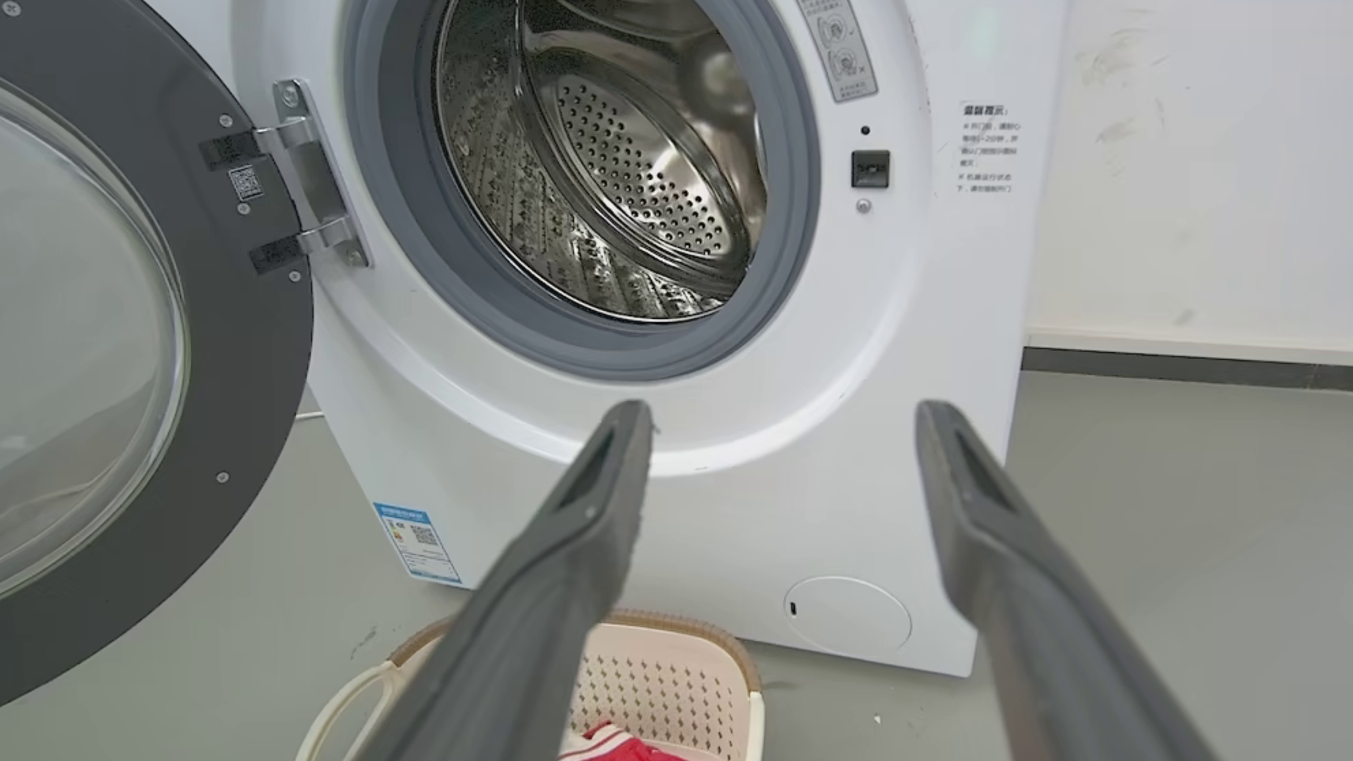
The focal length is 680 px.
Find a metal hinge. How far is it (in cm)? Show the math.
Position in the image: (288, 139)
Opposite edges: (272, 89), (332, 250)
Size in pixels = √((332 - 272)² + (250 - 89)²) = 172 px
Real size ≈ 11.9 cm
Distance = focal length · real size / size in pixels = 680 · 11.9 / 172 = 47.0 cm
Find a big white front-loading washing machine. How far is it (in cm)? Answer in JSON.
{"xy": [566, 153], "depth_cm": 84.7}
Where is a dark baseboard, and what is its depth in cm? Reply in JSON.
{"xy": [1052, 360], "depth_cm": 105.4}
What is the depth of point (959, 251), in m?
0.395
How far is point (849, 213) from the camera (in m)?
0.422
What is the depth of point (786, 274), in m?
0.453
